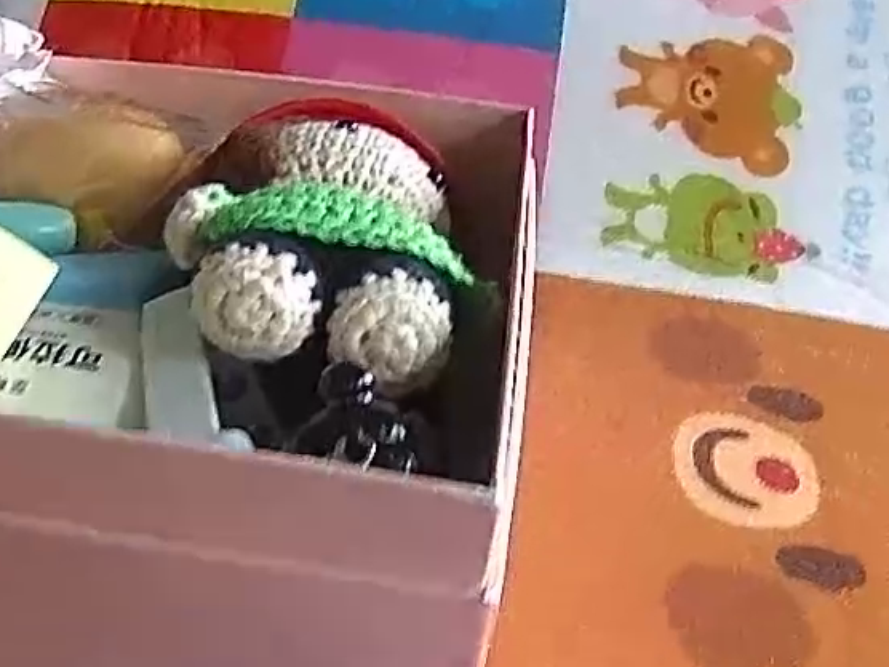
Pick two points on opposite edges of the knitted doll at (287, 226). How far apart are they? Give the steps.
Actual span: about 6.3 cm
Edges: (186, 193), (471, 288)
Span in the image = sqrt((471 - 186)^2 + (288 - 193)^2) = 300 px
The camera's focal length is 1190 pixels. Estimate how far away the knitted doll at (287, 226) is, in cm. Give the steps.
Depth = focal length * actual span / span in the image = 1190 * 6.3 / 300 = 25.0 cm
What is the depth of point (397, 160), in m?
0.28
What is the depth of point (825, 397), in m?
0.33
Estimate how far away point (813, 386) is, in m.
0.34
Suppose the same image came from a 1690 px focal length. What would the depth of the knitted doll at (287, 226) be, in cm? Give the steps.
Depth = focal length * actual span / span in the image = 1690 * 6.3 / 300 = 35.5 cm
